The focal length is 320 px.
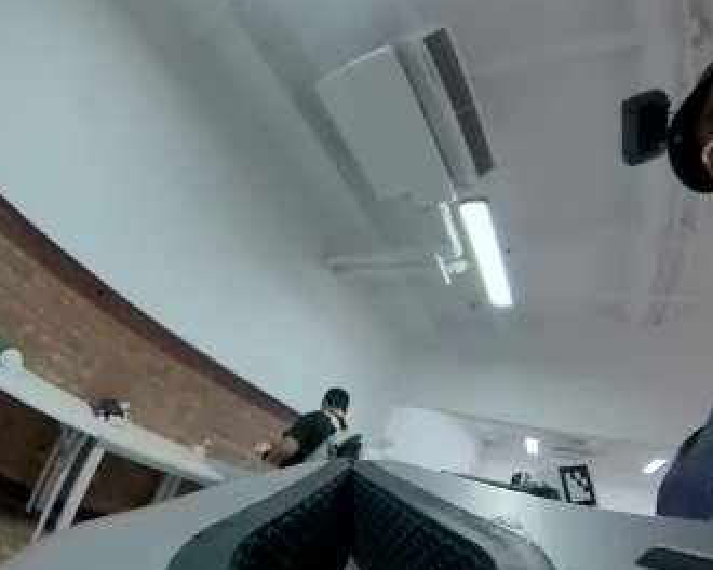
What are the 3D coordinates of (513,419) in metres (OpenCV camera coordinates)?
(1.661, 1.413, 3.107)

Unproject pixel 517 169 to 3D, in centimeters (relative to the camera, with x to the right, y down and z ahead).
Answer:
(129.0, -93.9, 242.6)

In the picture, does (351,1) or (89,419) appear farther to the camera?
(351,1)

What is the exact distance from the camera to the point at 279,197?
9.088ft

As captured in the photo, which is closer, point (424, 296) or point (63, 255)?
point (63, 255)

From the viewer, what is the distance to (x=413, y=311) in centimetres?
399.3

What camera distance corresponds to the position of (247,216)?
2.515m

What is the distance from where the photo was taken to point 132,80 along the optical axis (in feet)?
5.671

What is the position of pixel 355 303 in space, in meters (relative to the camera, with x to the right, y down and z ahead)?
(-0.010, 0.203, 3.613)

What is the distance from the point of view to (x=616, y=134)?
6.109 feet

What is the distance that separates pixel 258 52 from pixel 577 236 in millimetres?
3006

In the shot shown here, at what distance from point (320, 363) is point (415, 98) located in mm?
2463

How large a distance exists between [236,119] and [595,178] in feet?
9.339

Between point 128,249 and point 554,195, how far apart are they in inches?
124.67

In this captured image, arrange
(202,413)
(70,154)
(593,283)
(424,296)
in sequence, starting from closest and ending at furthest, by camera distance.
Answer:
1. (70,154)
2. (202,413)
3. (593,283)
4. (424,296)

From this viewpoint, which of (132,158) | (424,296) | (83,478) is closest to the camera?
(83,478)

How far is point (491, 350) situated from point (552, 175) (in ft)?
7.010

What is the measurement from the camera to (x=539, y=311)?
361.1cm

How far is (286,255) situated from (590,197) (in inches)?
102.92

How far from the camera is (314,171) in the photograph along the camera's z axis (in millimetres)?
2791

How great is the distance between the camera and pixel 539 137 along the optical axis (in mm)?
2145

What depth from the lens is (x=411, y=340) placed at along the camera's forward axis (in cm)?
432.5

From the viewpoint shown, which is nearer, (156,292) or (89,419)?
(89,419)
